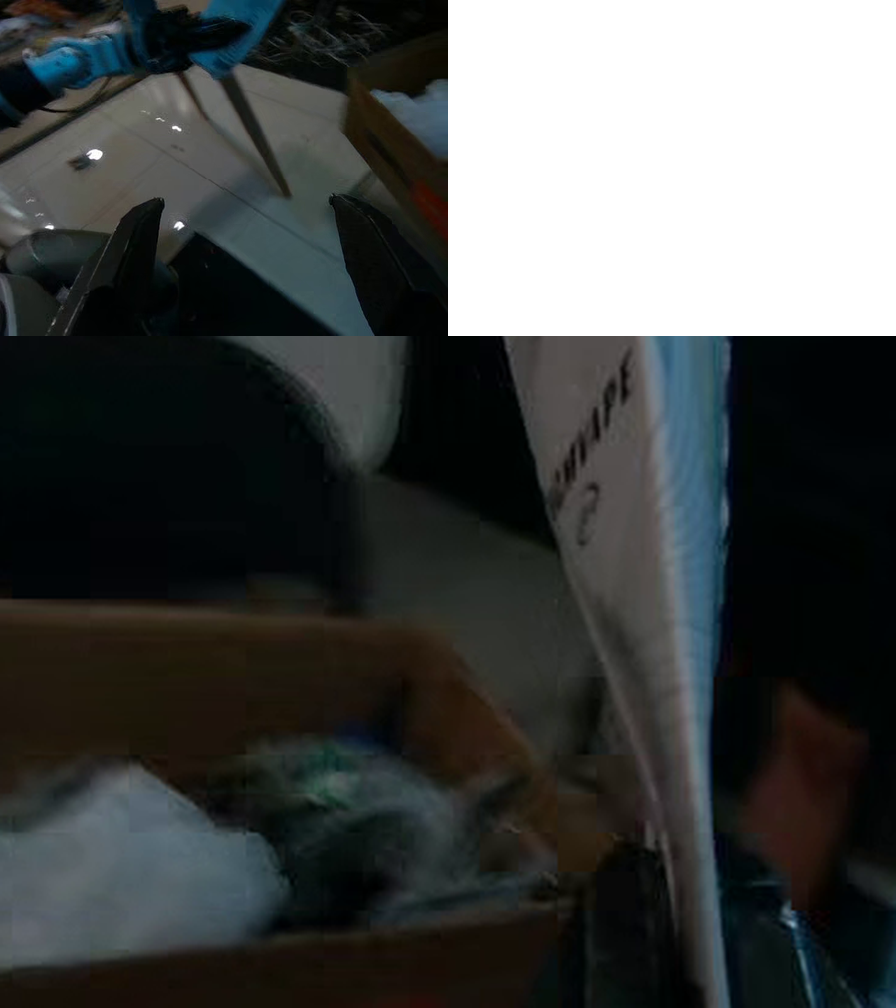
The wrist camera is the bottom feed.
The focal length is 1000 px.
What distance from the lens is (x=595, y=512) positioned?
9.9 cm

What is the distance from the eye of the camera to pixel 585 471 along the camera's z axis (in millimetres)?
102

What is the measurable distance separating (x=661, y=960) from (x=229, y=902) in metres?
0.363

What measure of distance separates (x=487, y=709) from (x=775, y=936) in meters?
0.547

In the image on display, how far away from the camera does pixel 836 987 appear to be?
73 millimetres

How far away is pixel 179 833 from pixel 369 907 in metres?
0.097

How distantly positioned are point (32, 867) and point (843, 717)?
0.812 m

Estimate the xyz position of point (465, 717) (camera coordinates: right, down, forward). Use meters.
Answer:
(0.014, 0.029, 0.640)

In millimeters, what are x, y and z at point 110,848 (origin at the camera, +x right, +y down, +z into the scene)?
(-135, 72, 420)

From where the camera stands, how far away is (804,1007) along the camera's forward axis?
71mm

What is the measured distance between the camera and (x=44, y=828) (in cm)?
43.7

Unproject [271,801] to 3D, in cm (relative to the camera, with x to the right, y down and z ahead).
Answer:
(-8.5, 6.5, 50.3)

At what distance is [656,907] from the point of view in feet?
0.272

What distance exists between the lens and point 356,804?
0.498 meters

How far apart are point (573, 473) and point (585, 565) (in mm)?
12

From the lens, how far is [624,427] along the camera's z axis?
9.4 cm

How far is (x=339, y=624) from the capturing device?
0.658m
